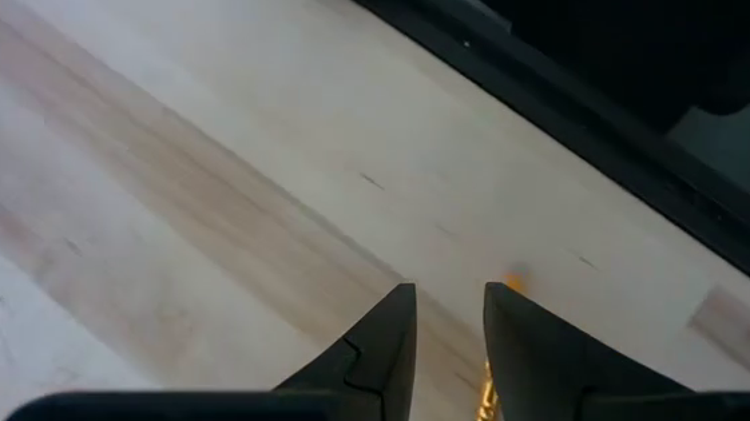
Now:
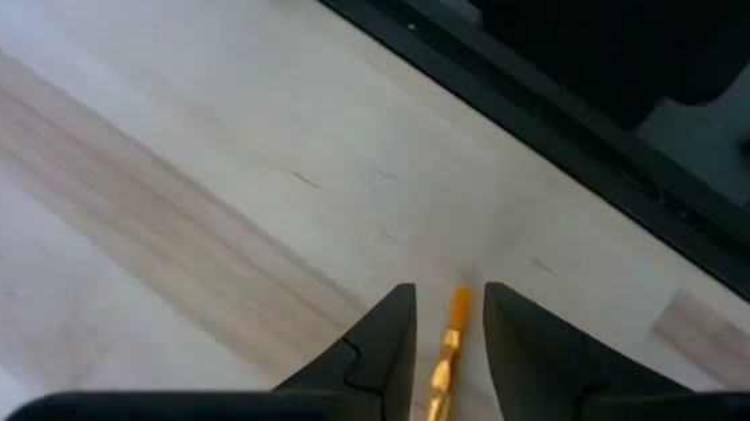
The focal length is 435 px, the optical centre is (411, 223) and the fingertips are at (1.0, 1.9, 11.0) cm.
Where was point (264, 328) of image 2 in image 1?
[333, 314]
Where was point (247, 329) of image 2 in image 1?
[318, 315]
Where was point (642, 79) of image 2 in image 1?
[674, 90]
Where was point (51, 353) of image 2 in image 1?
[149, 330]
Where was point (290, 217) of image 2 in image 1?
[358, 214]
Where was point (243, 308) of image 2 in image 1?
[315, 295]
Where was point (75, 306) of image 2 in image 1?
[166, 288]
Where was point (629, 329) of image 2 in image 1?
[666, 321]
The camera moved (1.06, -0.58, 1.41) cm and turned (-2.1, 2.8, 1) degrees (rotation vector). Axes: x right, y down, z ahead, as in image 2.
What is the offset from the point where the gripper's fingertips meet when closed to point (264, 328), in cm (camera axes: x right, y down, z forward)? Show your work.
Same point in image 1: (333, 314)
Lens distortion: small
With the camera's turn undone = (333, 314) rotated by (2.1, -2.8, -1) degrees = (313, 300)
Parallax in x = 313 - 264 = 49 px
Pixels from centre = 313 - 411 = -98 px
Depth = (focal length · move right - pixels from centre · move ahead) / parallax = (435 · 1.06 - (-98) · 1.41) / 49 = (461.1 - (-138.18)) / 49 = 599.28 / 49 = 12.2 cm
Right of the camera = (x - centre x) · depth / focal length = (264 - 411) · 12.2 / 435 = -4.1 cm
Down from the camera = (y - centre y) · depth / focal length = (328 - 223) · 12.2 / 435 = 2.9 cm
Offset = (right, down, depth) - fingertips = (-4.1, 2.9, 12.2) - (1.0, 1.9, 11.0) = (-5.1, 1.0, 1.2) cm
Between the fingers? no
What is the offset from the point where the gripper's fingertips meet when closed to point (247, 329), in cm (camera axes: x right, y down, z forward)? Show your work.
Same point in image 1: (318, 315)
Lens distortion: small
With the camera's turn undone = (318, 315) rotated by (2.1, -2.8, -1) degrees = (298, 301)
Parallax in x = 298 - 247 = 51 px
Pixels from centre = 298 - 411 = -113 px
Depth = (focal length · move right - pixels from centre · move ahead) / parallax = (435 · 1.06 - (-113) · 1.41) / 51 = (461.1 - (-159.33)) / 51 = 620.43 / 51 = 12.2 cm
Right of the camera = (x - centre x) · depth / focal length = (247 - 411) · 12.2 / 435 = -4.6 cm
Down from the camera = (y - centre y) · depth / focal length = (329 - 223) · 12.2 / 435 = 3.0 cm
Offset = (right, down, depth) - fingertips = (-4.6, 3.0, 12.2) - (1.0, 1.9, 11.0) = (-5.6, 1.1, 1.2) cm
Between the fingers? no
